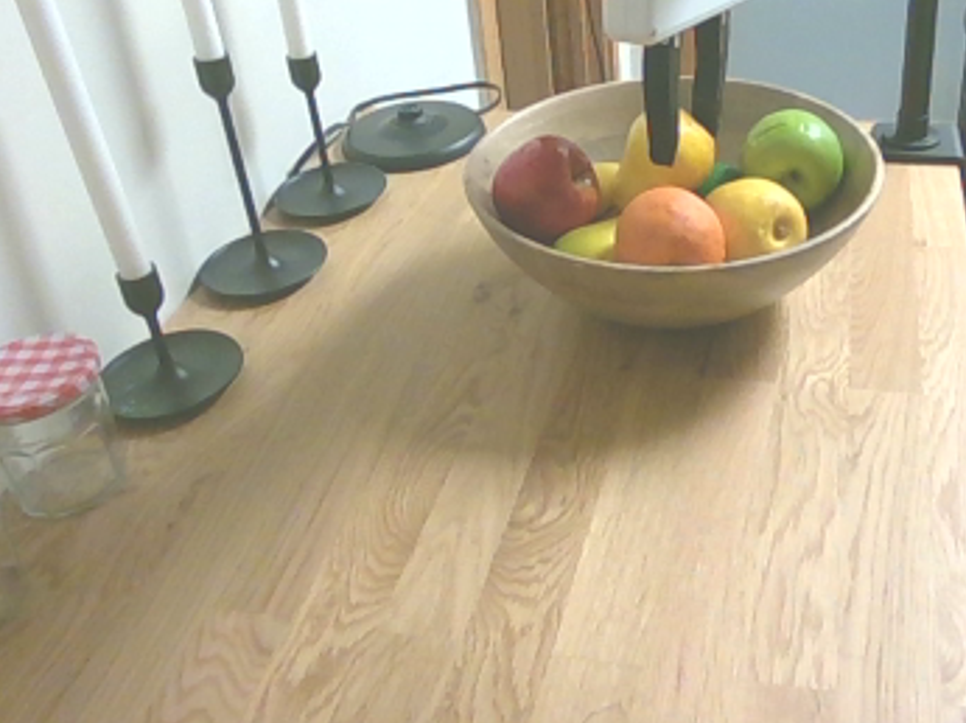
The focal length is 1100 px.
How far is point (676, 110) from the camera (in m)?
0.78
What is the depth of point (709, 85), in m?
0.83
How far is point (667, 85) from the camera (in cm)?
76.9
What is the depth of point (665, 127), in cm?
78.8
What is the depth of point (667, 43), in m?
0.75
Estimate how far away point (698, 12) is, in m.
0.76
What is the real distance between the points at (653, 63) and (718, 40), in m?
0.08
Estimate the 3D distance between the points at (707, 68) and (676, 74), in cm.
7.1
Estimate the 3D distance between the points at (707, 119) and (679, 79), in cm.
8.0
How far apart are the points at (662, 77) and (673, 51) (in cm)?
2.0
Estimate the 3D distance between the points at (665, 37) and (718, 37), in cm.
8.6
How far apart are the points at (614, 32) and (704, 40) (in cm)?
13.1
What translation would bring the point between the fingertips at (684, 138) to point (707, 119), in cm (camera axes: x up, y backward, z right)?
1.6, -1.7, 1.9
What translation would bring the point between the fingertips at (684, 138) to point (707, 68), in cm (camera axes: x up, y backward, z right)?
5.3, -0.2, 1.7
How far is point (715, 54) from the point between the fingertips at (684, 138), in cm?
6.7
